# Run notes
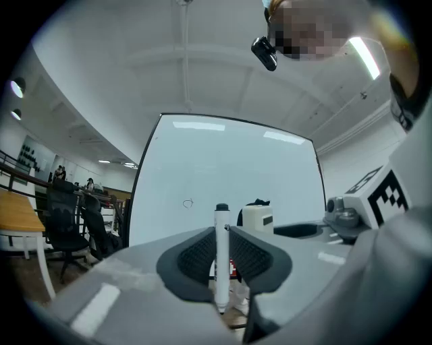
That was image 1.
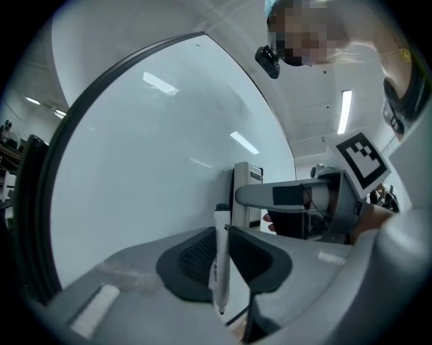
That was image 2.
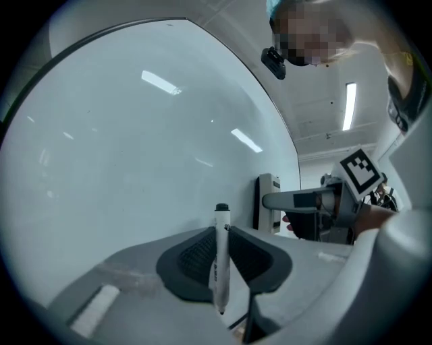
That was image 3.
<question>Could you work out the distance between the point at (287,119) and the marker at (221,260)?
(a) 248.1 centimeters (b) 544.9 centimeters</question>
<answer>a</answer>
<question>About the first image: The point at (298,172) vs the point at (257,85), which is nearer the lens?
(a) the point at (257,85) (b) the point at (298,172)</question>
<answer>b</answer>
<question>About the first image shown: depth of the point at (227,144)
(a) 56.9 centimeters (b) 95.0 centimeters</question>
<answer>a</answer>
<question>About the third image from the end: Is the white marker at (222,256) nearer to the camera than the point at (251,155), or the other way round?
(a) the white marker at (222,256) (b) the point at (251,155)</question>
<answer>a</answer>
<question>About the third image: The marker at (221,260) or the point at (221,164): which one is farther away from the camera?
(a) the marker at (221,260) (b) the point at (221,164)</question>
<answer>b</answer>
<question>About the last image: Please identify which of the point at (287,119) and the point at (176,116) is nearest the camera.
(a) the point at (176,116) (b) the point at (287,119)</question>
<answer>a</answer>
